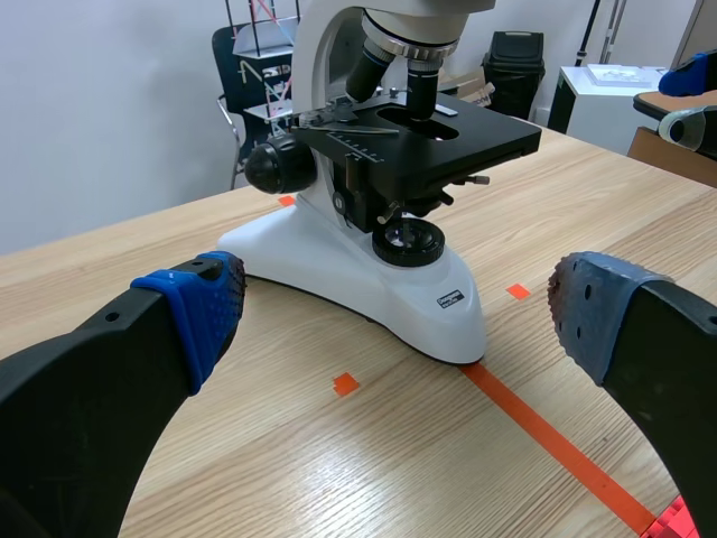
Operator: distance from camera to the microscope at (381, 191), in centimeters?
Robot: ~28.4 cm.
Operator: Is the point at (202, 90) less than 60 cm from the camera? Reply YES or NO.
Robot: NO.
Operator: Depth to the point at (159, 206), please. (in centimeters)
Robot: ~153.9 cm.
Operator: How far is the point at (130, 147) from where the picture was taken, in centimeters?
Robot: ~139.9 cm.
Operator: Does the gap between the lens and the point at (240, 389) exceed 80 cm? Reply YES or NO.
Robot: NO.
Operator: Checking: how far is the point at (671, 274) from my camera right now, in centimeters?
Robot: ~48.4 cm.
